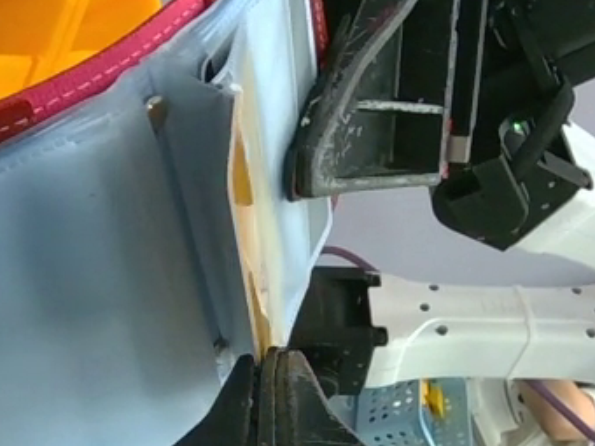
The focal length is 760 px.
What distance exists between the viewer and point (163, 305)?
163 millimetres

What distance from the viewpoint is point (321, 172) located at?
0.19 meters

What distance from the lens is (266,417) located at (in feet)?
0.35

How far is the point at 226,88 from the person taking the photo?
14.9cm

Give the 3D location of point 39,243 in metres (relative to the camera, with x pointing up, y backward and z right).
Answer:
(-0.004, -0.136, -0.047)

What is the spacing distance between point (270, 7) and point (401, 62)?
3.59 inches

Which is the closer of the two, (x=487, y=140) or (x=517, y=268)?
(x=487, y=140)

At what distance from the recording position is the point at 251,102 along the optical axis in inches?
6.33

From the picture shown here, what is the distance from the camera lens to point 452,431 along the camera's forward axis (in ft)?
3.41

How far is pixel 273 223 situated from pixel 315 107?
3.4 centimetres

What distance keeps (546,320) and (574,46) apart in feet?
0.75

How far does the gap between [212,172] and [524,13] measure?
0.20 m

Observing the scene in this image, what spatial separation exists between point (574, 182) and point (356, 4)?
194mm

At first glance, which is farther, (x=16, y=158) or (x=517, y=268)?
(x=517, y=268)

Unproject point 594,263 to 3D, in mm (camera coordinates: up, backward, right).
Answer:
(-23, -429, 166)

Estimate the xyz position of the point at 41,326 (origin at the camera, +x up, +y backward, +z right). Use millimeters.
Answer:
(-20, -142, -49)

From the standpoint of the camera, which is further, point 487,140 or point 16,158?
point 487,140

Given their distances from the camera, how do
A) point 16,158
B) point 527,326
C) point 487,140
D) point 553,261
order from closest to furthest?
point 16,158 → point 487,140 → point 527,326 → point 553,261

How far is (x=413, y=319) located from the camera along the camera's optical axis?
49.0cm

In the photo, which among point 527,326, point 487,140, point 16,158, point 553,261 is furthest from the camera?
point 553,261

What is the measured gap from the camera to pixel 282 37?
17.6 centimetres

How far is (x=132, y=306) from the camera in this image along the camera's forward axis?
0.16m

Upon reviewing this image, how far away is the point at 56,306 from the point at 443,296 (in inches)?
15.30
